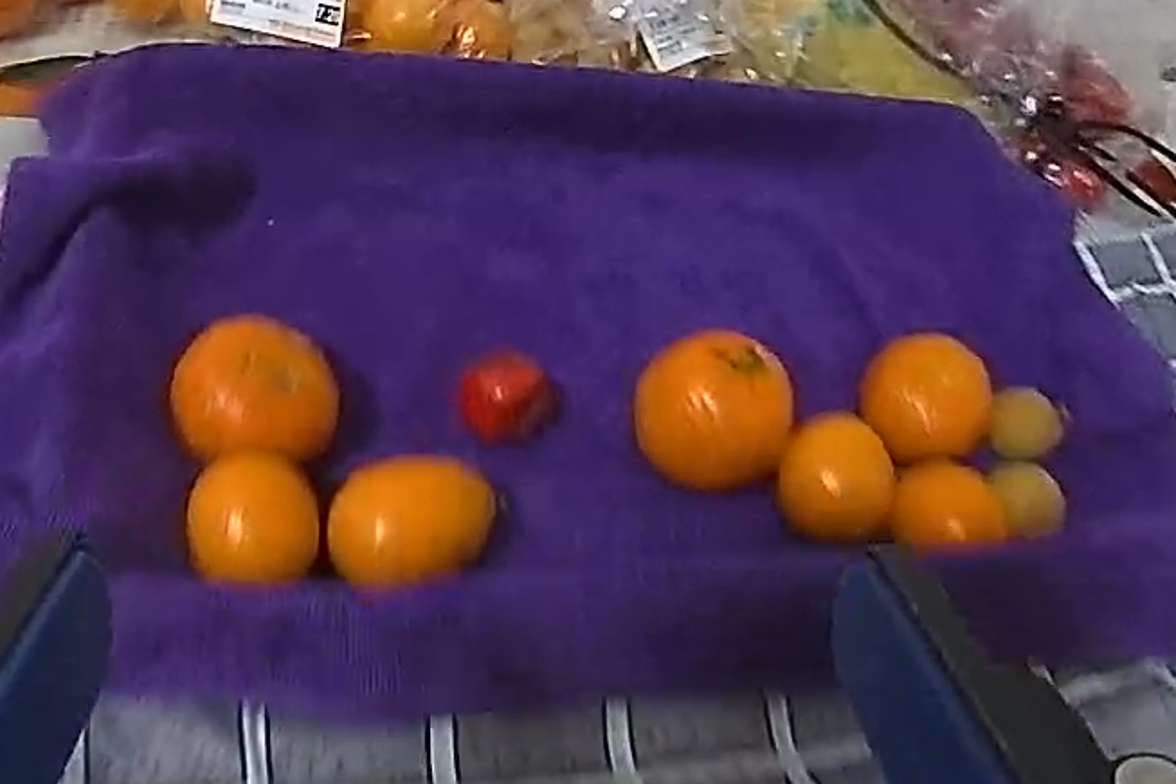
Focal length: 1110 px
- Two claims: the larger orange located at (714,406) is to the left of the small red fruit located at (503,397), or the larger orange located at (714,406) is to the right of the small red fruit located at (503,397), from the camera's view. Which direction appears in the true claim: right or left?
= right
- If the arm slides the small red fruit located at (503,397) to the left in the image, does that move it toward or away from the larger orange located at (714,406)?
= away from
